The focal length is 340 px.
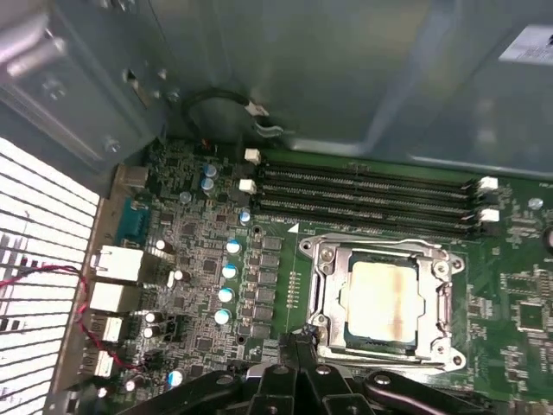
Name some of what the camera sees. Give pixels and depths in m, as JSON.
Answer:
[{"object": "cpu", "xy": [383, 298], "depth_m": 0.201}]

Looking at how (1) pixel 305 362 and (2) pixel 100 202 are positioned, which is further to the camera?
(2) pixel 100 202

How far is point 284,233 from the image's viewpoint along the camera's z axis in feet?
0.719

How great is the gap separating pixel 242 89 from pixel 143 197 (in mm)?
98

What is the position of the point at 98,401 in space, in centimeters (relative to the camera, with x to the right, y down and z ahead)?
(-9.9, 10.6, 19.0)

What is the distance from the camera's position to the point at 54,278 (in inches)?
6.13

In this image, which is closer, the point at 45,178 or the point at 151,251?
the point at 45,178

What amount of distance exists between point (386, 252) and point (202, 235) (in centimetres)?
11.6

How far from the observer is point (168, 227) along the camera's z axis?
220mm

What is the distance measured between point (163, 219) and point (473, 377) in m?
0.210

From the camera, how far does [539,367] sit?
199 mm

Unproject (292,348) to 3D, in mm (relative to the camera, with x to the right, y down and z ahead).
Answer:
(7, 53, 134)

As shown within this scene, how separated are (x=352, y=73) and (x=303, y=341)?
120 mm

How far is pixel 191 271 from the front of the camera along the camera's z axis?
21.3 cm

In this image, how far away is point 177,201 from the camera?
0.738ft

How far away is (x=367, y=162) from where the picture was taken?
231 mm

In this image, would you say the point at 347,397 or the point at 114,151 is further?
the point at 114,151

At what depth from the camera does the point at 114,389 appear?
0.633 feet
